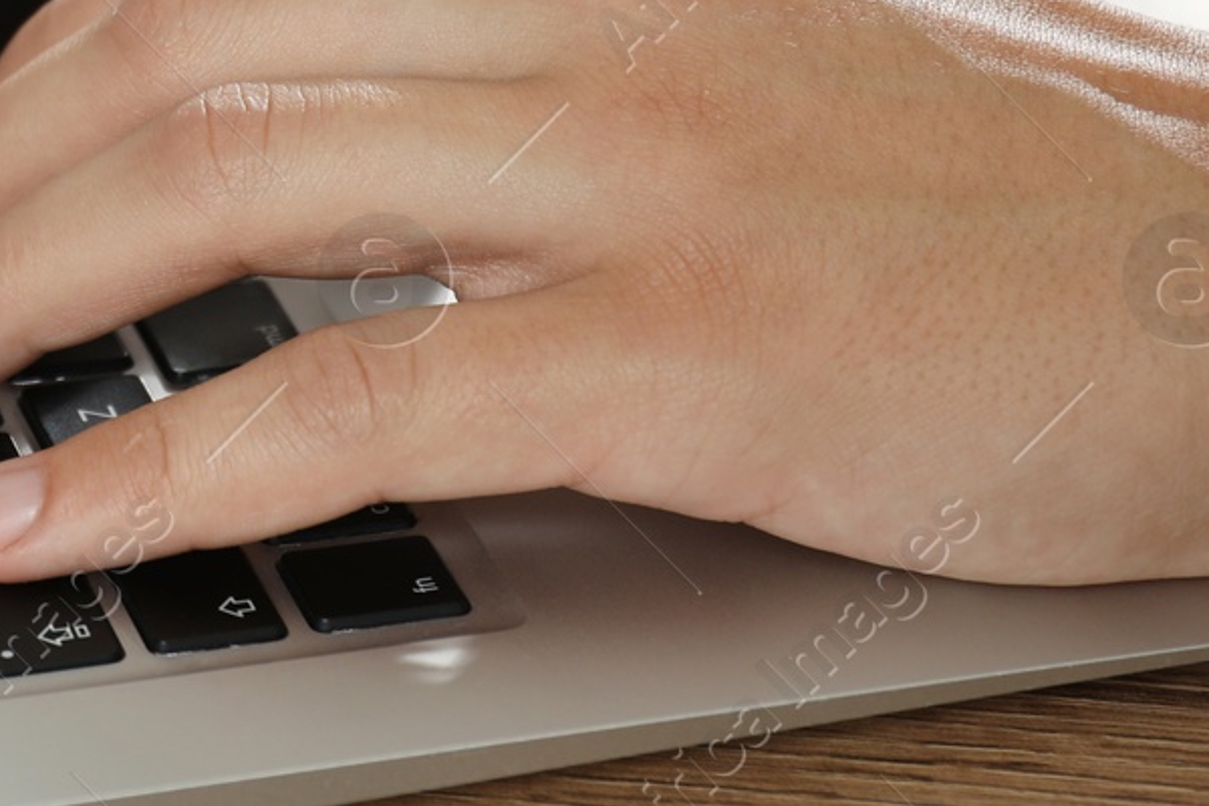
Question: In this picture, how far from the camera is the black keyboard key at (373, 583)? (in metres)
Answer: 0.442

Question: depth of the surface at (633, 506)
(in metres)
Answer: 0.458

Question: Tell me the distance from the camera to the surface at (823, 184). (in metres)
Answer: 0.460

